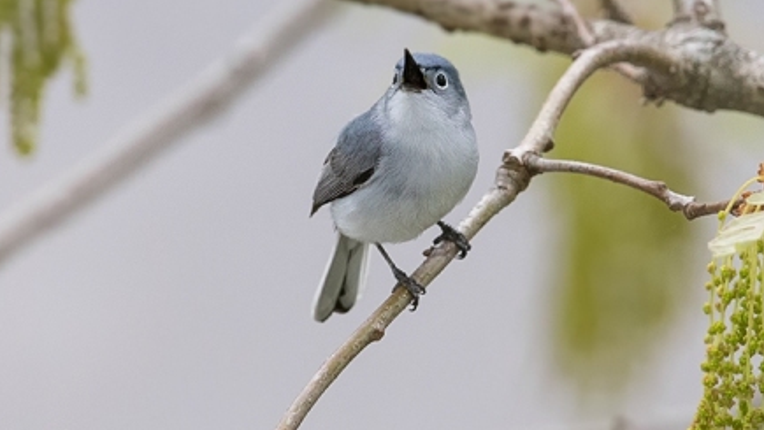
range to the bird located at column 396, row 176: 79.7 cm
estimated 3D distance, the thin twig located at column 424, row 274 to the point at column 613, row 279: 47.0 cm
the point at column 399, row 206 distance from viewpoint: 79.5 cm
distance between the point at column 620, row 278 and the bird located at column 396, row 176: 34.9 cm
